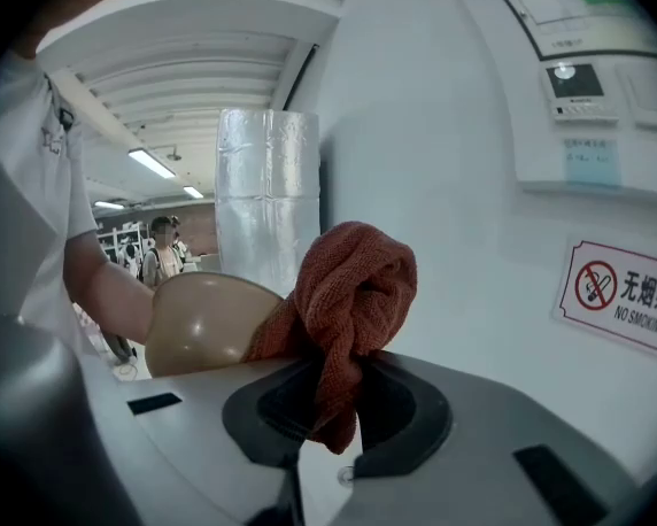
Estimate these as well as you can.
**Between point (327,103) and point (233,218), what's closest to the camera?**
Point (233,218)

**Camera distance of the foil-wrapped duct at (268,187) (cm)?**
About 53 cm

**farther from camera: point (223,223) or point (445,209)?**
Point (223,223)

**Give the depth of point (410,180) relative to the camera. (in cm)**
About 34 cm

